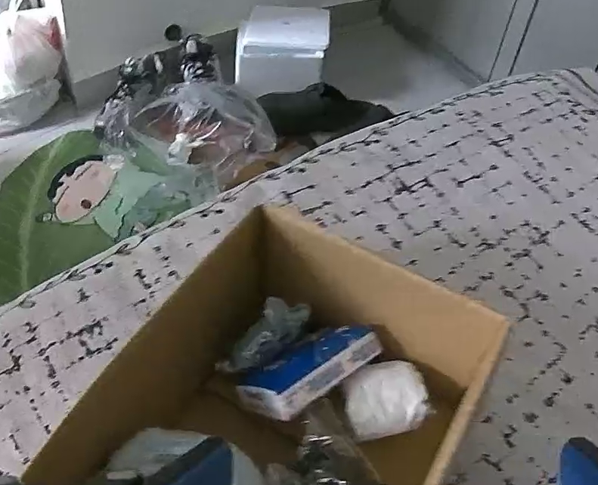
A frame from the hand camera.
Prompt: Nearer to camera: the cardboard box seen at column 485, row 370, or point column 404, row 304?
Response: cardboard box seen at column 485, row 370

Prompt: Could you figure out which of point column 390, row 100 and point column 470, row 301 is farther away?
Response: point column 390, row 100

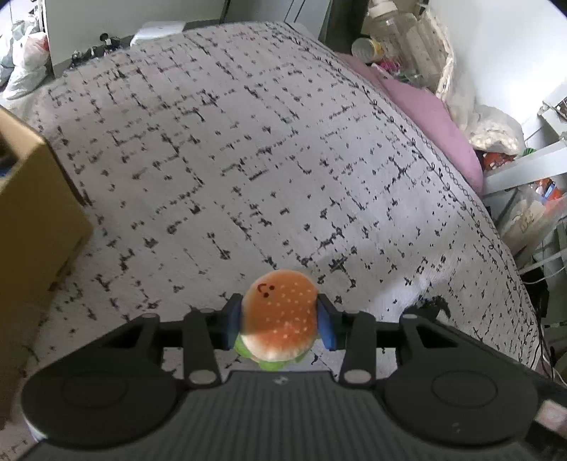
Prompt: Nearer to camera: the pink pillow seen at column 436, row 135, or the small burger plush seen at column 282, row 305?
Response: small burger plush

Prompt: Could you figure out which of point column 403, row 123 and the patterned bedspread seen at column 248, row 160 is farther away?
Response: point column 403, row 123

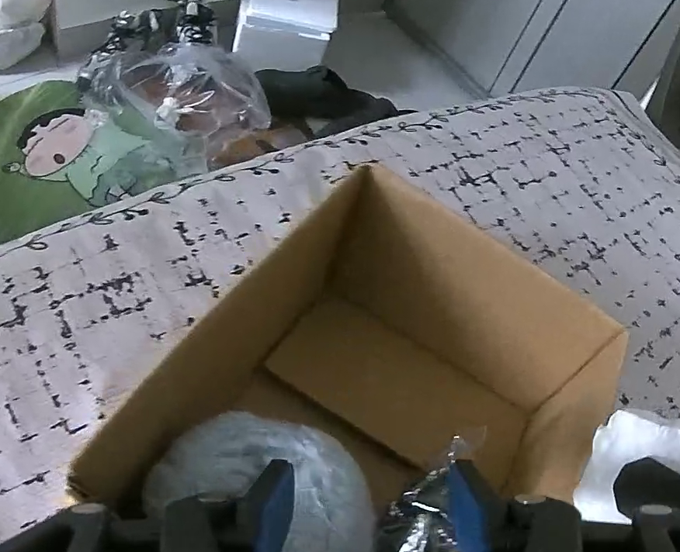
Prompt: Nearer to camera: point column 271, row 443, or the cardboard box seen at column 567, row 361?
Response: point column 271, row 443

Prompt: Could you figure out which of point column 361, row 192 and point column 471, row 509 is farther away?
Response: point column 361, row 192

